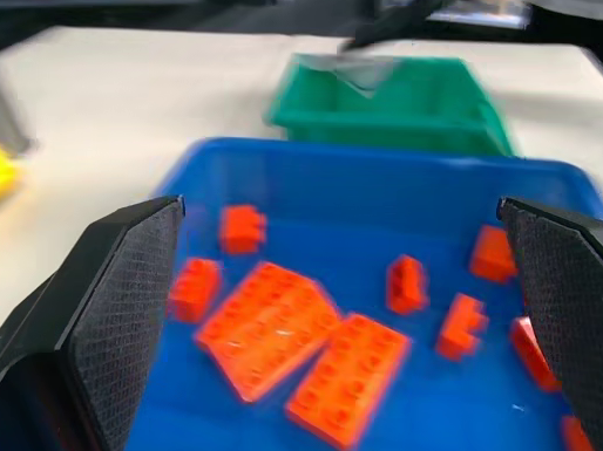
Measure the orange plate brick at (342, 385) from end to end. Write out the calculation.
Real size ≈ 6.0 cm
Edges: (316, 434), (378, 323)
Size in pixels = √((378 - 316)² + (434 - 323)²) = 127 px
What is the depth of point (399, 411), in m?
0.200
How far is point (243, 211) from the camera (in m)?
0.302
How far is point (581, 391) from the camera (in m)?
0.071
